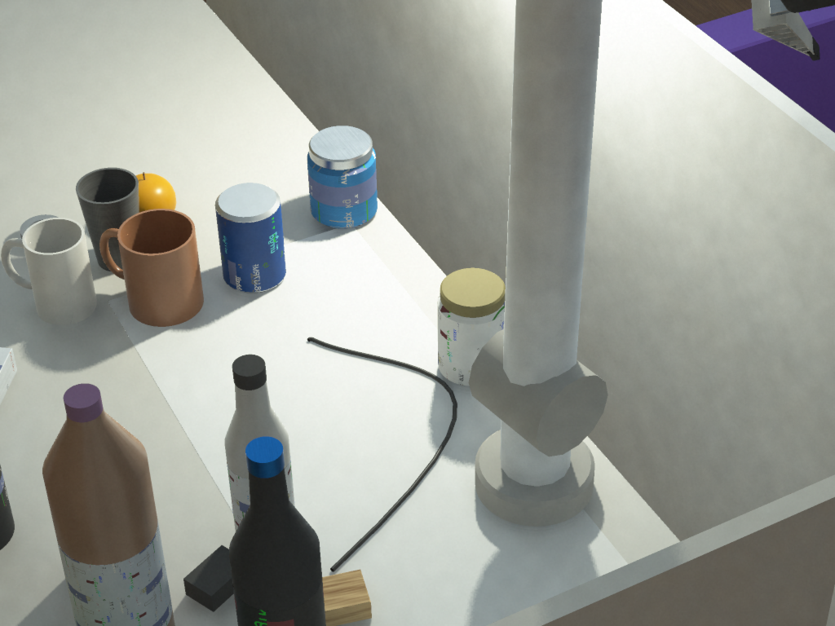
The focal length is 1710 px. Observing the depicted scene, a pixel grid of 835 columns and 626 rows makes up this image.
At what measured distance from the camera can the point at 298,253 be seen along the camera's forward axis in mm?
2040

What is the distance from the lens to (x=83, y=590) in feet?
4.880

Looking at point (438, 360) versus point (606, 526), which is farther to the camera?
point (438, 360)

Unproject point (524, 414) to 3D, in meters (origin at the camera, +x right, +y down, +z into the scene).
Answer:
(0.101, 0.095, 1.606)

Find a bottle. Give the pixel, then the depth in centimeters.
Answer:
(275, 549), 139.2 centimeters

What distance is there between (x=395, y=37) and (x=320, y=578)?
1.250 metres

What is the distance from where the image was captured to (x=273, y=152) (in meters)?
2.202

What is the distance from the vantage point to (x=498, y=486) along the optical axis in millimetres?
1690

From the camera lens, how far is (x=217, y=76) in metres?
2.346

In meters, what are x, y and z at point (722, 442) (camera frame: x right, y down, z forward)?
(0.361, 0.153, 2.030)

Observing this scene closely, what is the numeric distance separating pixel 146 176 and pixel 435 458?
55.1 cm

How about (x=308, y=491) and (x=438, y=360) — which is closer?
(x=308, y=491)

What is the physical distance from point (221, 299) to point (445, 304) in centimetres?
31.2

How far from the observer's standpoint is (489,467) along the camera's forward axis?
1.710 meters

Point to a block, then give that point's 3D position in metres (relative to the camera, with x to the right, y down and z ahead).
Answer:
(211, 580), at (-0.195, 0.253, 1.618)

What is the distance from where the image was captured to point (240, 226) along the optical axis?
191.6 centimetres

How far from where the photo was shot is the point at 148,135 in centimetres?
223.7

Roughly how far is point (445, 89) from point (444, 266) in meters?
0.325

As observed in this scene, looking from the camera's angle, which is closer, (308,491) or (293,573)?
(293,573)
